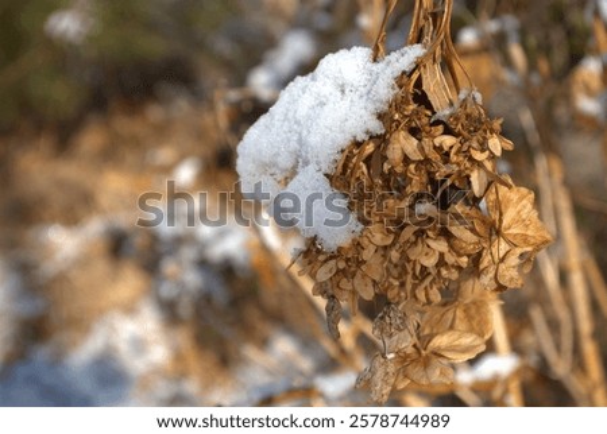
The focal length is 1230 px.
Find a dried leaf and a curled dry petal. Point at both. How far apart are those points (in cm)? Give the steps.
Dried leaf: pixel (517, 217), depth ≈ 45.9 cm
Curled dry petal: pixel (455, 345), depth ≈ 49.3 cm
Offset across the image ≈ 5.5 cm
Depth offset = 49.3 − 45.9 = 3.4 cm
Distance = √(offset across the image² + depth offset²) = √(5.5² + 3.4²) = 6.5 cm
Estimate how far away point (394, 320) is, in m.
0.474
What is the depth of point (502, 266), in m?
0.463
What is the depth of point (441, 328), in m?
0.501
